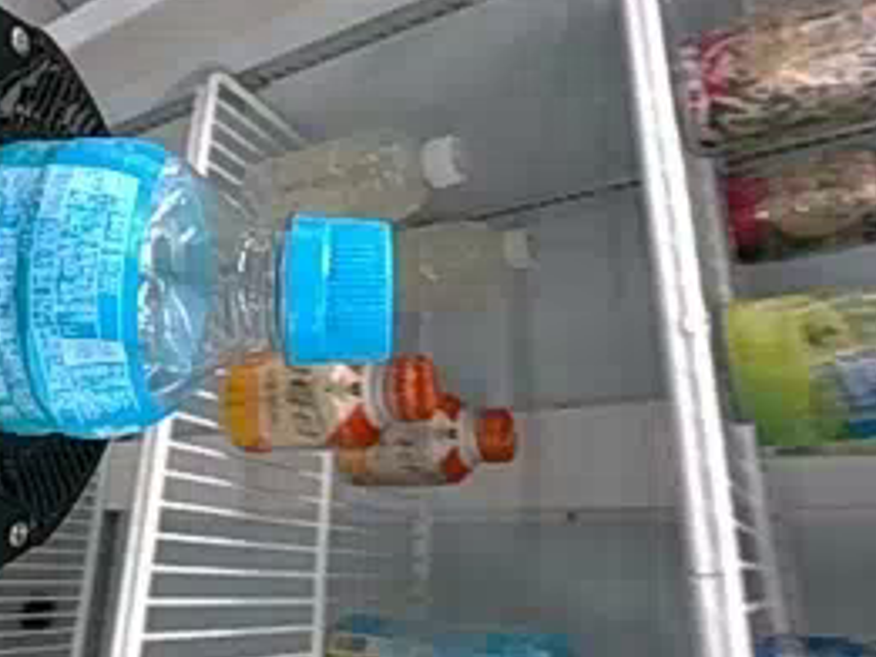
Does the blue cap at (337, 293) measure less than 0.01 m from side to side? Reply YES or NO.
NO

Where along the depth axis is the blue cap at (337, 293), counting from the camera? Tell me briefly.
Maybe 0.152 m.

Quick one: the blue-capped bottle at (15, 289) or the similar orange-capped bottle at (293, 407), which is farther out from the camera? Answer in a sentence.
The similar orange-capped bottle, it's more distant.

